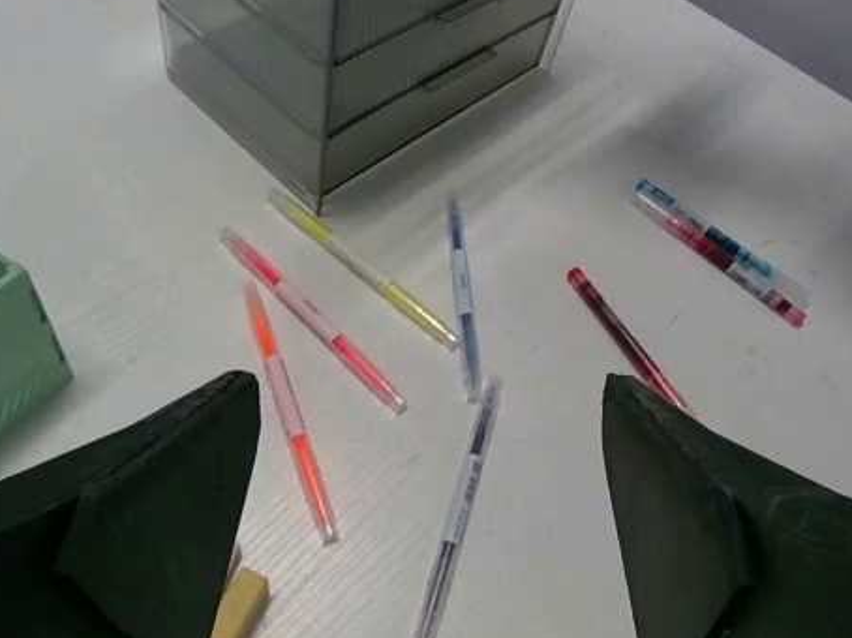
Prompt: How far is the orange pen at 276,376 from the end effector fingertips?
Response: Approx. 258 mm.

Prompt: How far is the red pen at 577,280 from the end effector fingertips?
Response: Approx. 334 mm.

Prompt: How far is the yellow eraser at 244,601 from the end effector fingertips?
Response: Approx. 211 mm.

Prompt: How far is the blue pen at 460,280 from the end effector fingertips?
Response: Approx. 308 mm.

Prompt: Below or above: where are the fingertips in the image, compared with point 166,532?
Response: Above.

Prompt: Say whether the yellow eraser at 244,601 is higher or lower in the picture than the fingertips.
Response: Lower.

